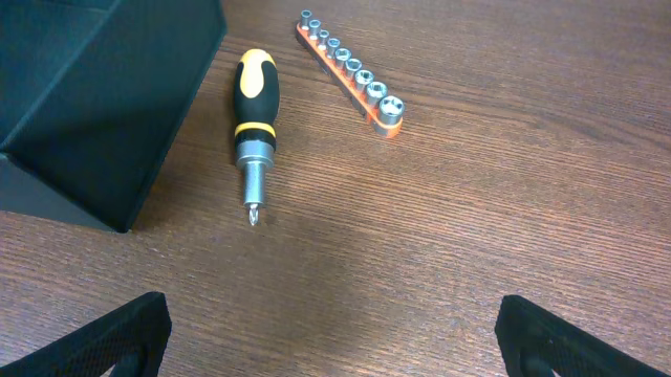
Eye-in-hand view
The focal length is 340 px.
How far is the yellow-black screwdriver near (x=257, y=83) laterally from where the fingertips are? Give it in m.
Best guess: 0.047 m to the left.

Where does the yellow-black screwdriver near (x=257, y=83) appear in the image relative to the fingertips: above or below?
In the image, the yellow-black screwdriver near (x=257, y=83) is above the fingertips.

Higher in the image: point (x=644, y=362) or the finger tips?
The finger tips are higher in the image.

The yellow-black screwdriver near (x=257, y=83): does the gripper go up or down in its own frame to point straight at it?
Shift up.

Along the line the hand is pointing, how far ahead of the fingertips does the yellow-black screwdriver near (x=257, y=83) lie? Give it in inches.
Something like 5.6 in.

